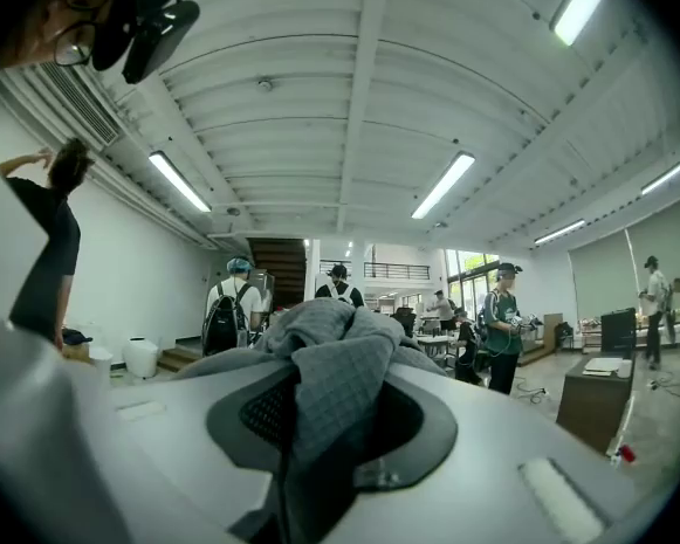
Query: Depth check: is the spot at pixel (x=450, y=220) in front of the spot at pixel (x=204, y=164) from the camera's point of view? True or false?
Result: False.
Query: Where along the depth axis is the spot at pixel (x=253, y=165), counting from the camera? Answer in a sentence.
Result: From the lens, the spot at pixel (x=253, y=165) is about 1.77 meters away.
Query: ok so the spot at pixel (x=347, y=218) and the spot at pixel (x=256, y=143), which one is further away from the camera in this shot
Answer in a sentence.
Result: Comparing the spot at pixel (x=256, y=143) and the spot at pixel (x=347, y=218), the more distant object is the spot at pixel (x=347, y=218).
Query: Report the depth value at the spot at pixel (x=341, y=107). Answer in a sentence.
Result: From the viewpoint of this photo, the spot at pixel (x=341, y=107) is 1.15 meters away.
